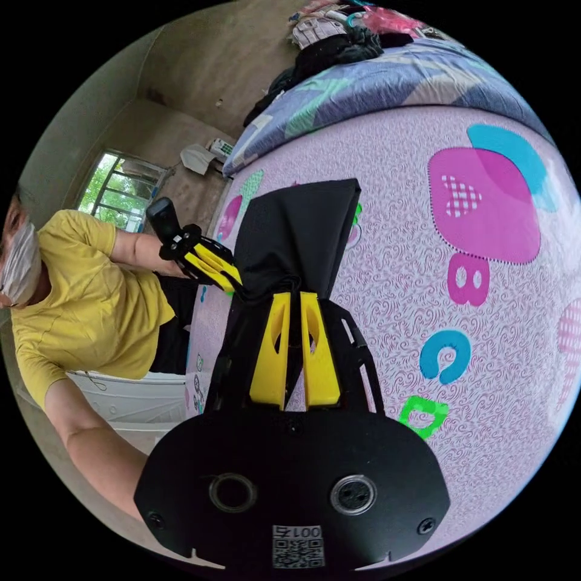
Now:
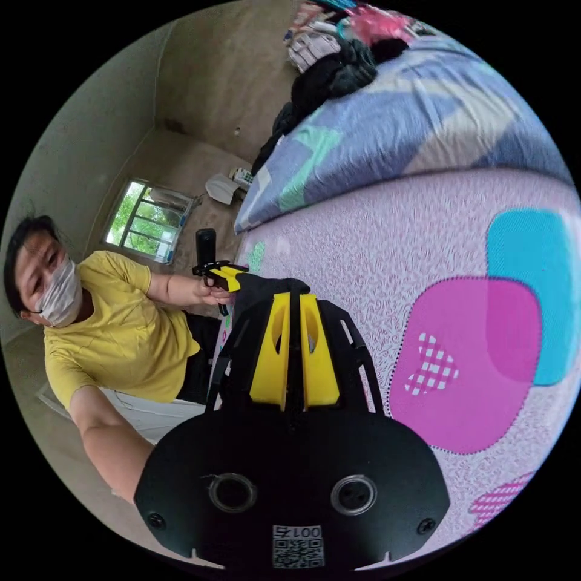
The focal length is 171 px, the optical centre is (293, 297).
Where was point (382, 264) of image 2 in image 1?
[397, 146]
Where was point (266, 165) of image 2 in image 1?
[264, 112]
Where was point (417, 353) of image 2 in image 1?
[447, 189]
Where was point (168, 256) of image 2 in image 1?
[138, 229]
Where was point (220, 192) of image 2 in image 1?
[195, 161]
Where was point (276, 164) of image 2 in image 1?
[279, 107]
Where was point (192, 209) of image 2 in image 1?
[164, 180]
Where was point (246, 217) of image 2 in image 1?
[242, 152]
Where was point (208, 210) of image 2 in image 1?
[181, 181]
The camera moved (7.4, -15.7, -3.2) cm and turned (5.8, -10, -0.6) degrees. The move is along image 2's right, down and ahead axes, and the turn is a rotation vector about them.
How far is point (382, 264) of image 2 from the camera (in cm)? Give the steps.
Match in image 1: (397, 146)
Lens distortion: too large to triangulate
Depth ≈ 18.0 cm
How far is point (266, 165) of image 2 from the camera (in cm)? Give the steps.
Match in image 1: (264, 112)
Lens distortion: too large to triangulate
Depth ≈ 51.8 cm
